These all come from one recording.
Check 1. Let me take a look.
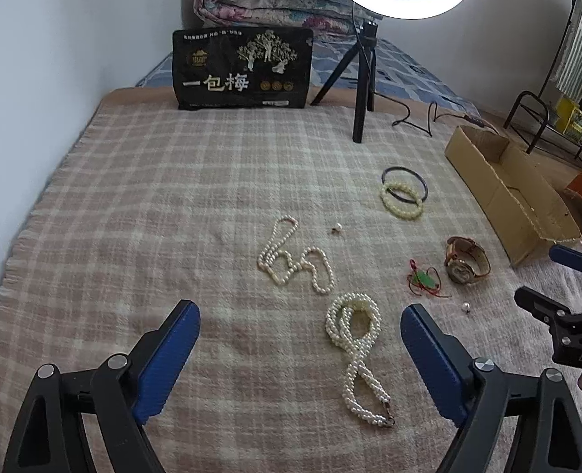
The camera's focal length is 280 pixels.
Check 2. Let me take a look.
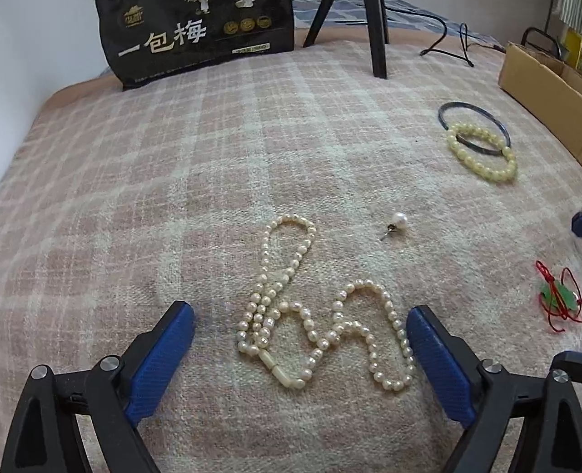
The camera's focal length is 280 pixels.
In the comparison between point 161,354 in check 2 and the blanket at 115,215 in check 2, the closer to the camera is point 161,354 in check 2.
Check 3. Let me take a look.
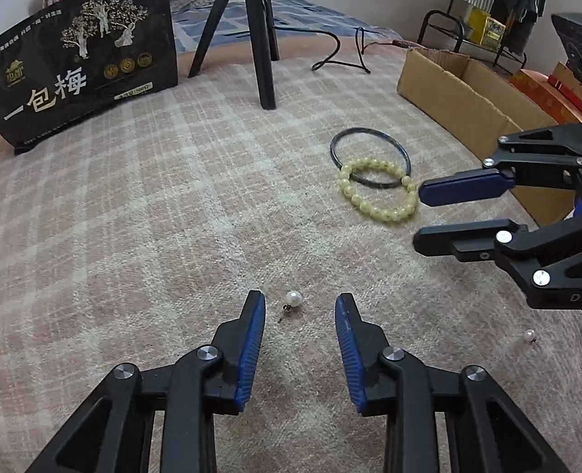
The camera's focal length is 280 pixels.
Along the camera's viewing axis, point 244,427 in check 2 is 8.7 cm out.
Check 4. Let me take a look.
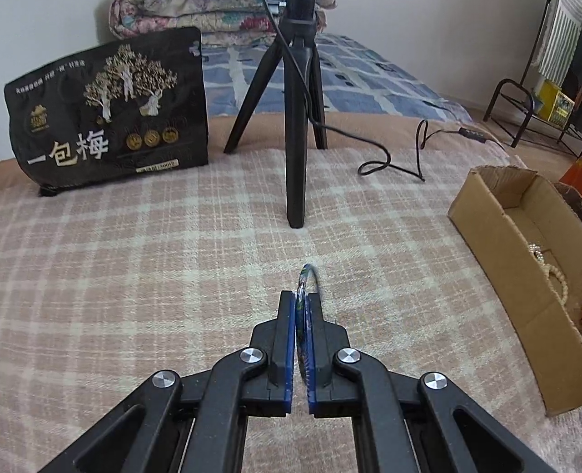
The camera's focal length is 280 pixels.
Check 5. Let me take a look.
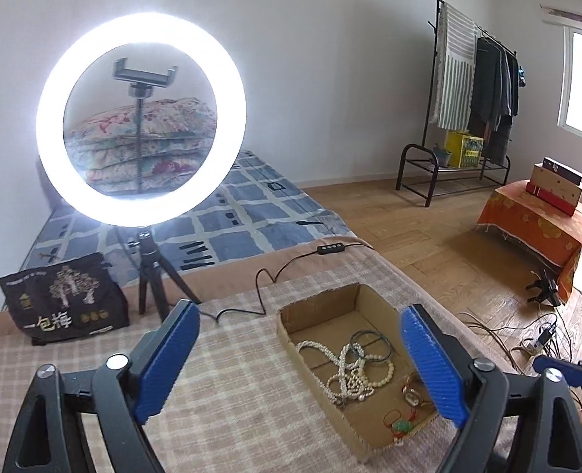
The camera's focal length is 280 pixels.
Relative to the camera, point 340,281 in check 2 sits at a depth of 12.1 cm.
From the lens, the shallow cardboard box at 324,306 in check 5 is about 46.4 cm away.
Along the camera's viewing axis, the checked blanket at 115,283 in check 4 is 18.8 cm out.
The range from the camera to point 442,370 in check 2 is 7.4 cm.
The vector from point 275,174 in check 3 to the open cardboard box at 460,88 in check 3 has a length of 21.3 cm.
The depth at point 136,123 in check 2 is 21.5 cm.
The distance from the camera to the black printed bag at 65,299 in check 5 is 35.2 cm.
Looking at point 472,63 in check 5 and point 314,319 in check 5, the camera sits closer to point 314,319 in check 5.
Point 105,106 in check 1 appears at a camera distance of 42.0 cm.
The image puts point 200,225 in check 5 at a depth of 79.5 cm.
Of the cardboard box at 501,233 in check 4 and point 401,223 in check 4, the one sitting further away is point 401,223 in check 4.
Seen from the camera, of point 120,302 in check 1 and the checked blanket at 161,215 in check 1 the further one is the checked blanket at 161,215 in check 1.
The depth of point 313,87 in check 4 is 24.8 cm.
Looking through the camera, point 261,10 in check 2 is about 24.9 cm away.
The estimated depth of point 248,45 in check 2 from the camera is 27.8 cm.
